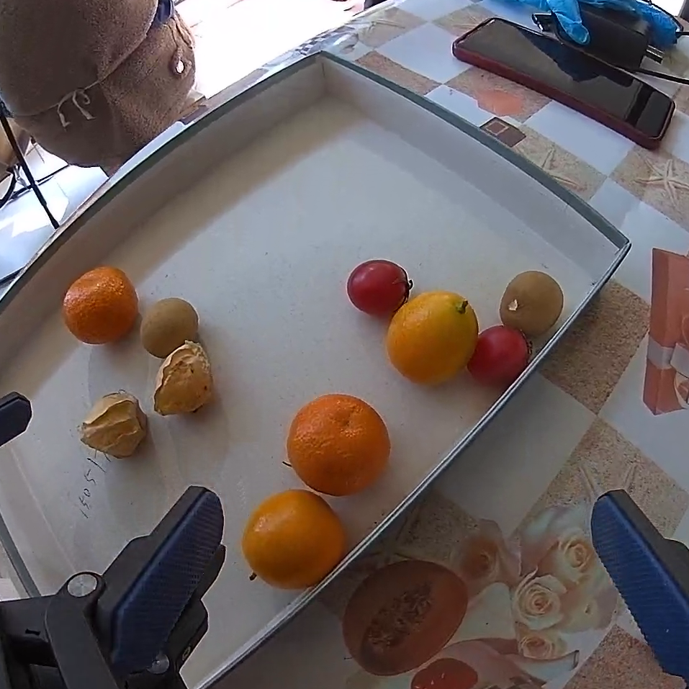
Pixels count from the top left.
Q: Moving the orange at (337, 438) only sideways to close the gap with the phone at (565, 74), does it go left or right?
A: Right.
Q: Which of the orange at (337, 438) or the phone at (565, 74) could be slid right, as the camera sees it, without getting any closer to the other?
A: The phone.
